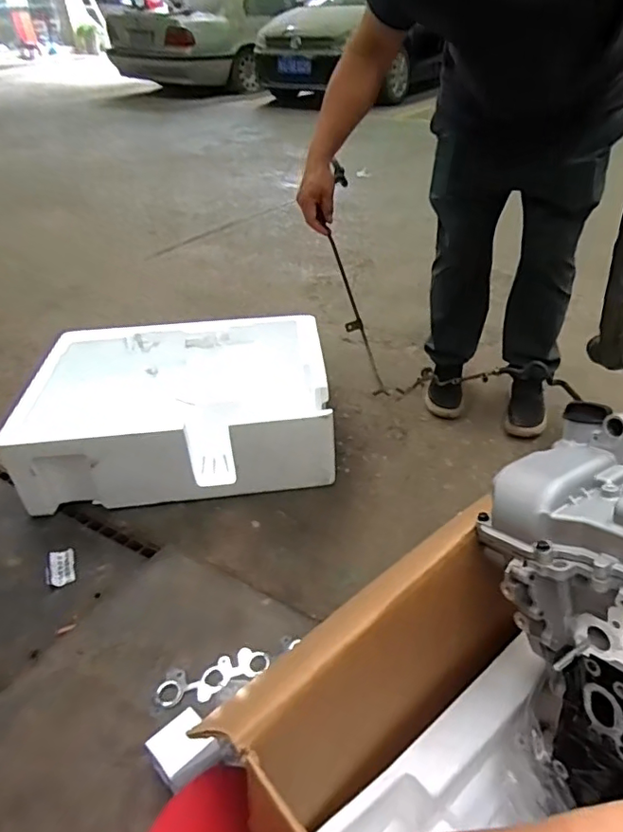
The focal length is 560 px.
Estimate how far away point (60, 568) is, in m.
1.150
